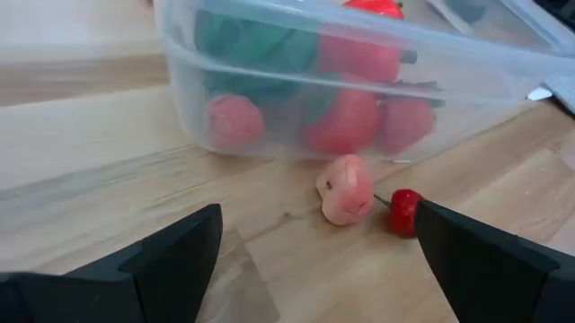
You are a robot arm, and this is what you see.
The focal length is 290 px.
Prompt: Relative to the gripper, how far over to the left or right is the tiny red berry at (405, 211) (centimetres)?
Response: Right: 4 cm

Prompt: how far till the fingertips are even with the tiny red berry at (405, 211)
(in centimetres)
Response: 2 cm

